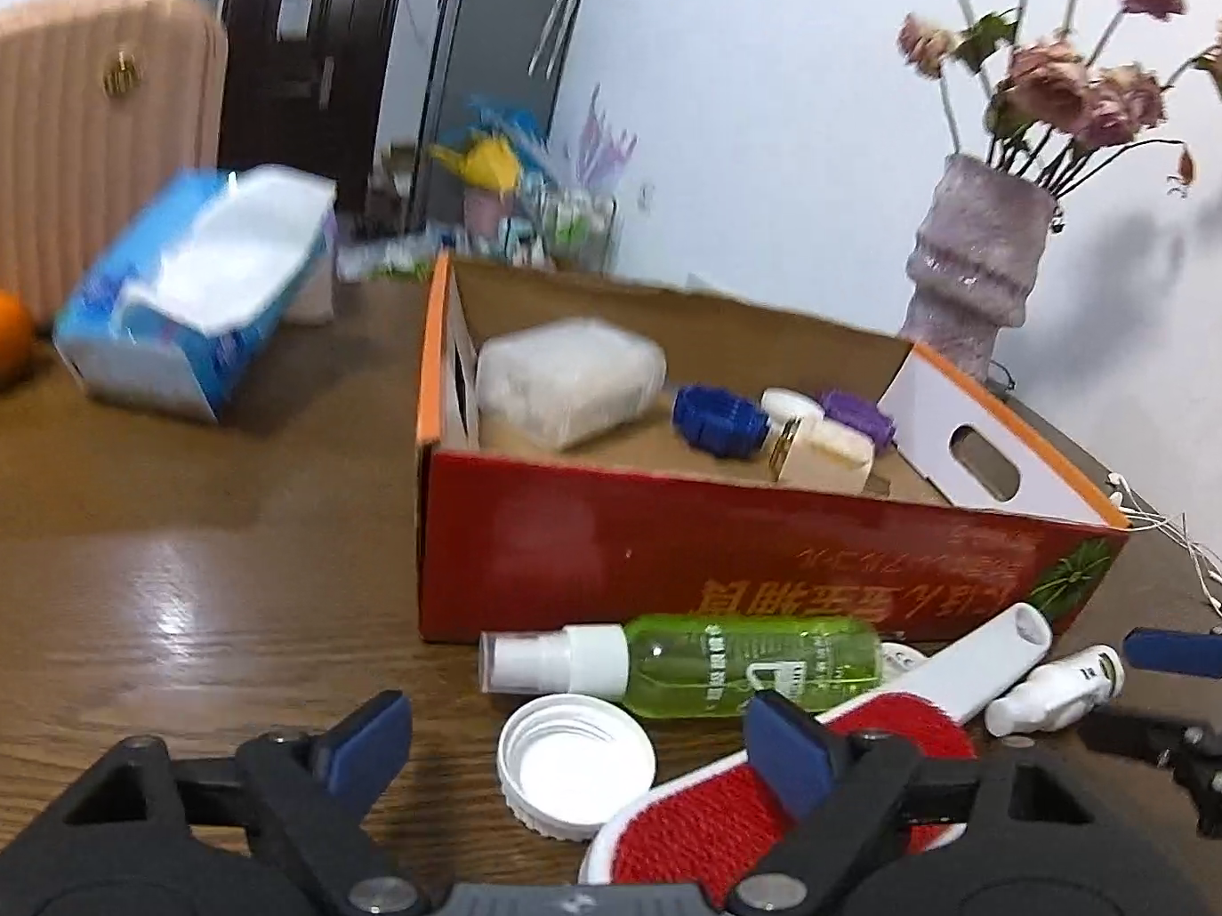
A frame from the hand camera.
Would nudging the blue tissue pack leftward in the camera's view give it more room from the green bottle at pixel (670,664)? yes
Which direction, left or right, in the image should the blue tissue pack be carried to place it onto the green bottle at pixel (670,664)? right
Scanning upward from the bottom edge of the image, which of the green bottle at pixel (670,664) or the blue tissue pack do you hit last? the blue tissue pack
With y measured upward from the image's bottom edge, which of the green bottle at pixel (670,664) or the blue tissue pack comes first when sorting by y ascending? the green bottle
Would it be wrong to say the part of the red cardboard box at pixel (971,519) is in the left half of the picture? yes
